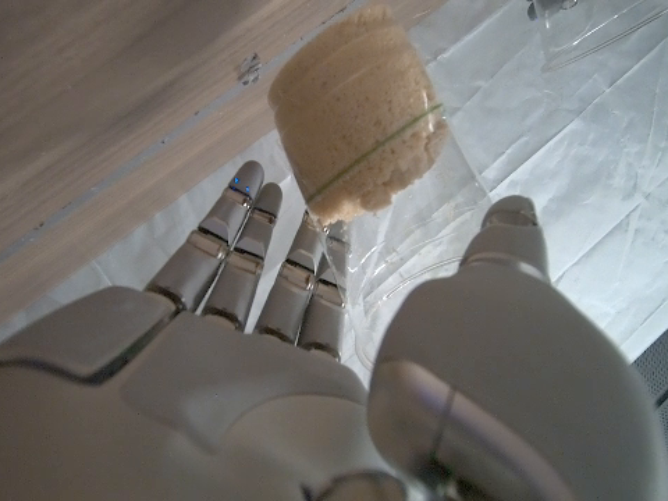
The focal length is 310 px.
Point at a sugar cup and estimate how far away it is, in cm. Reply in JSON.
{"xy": [369, 125], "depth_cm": 10.2}
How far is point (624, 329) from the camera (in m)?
0.701
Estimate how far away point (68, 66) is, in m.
0.115
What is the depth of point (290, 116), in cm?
11.4
